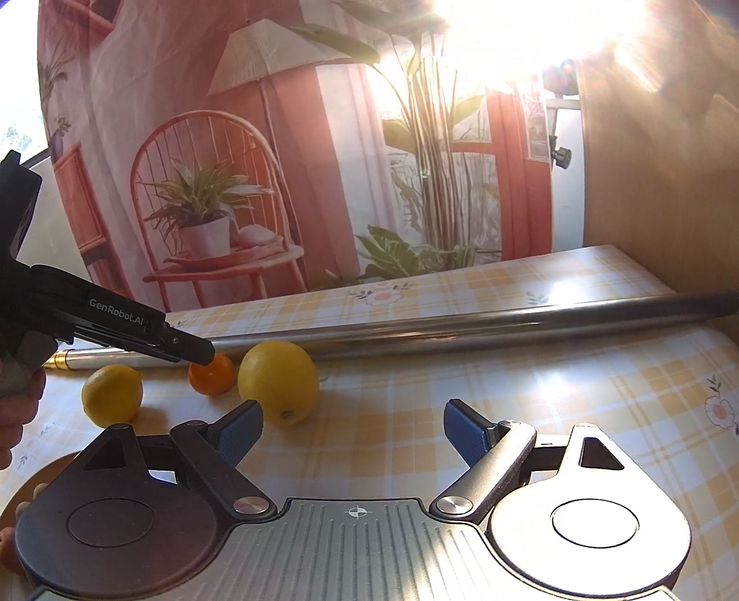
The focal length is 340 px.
depth reading for the big lemon @ [278, 382] = 20.2 centimetres
the smaller lemon @ [112, 394] vs pixel [330, 256] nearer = the smaller lemon @ [112, 394]
distance between the checked tablecloth @ [578, 384] and the smaller lemon @ [112, 394] = 35.7 centimetres
